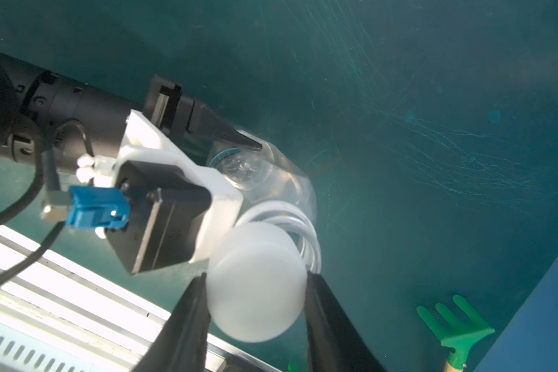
[request] Which direction along each gripper axis, and how far, to get the fingertips on the small green rake located at column 455, row 328?
[reply] right 259 mm, down 226 mm, forward 116 mm
[request] Sideways adjustment for the white cap located at column 255, row 298?
[reply] right 2 mm
